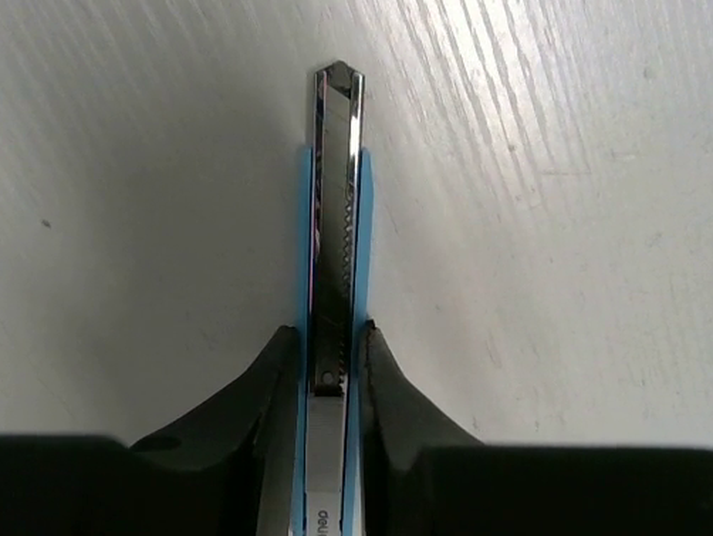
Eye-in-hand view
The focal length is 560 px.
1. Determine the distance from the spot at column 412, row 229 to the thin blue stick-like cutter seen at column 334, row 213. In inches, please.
Going straight from the spot at column 412, row 229 to the thin blue stick-like cutter seen at column 334, row 213 covers 0.8 inches.
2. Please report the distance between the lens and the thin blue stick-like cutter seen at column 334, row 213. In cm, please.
Measured from the camera, the thin blue stick-like cutter seen at column 334, row 213 is 13.2 centimeters away.
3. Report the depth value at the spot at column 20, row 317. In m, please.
From the viewpoint of this photo, the spot at column 20, row 317 is 0.143 meters away.
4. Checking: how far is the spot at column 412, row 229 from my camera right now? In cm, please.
The range from the camera to the spot at column 412, row 229 is 13.9 centimeters.
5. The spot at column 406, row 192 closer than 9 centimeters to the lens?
no
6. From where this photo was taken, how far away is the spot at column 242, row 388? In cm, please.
Looking through the camera, the spot at column 242, row 388 is about 10.0 centimeters away.
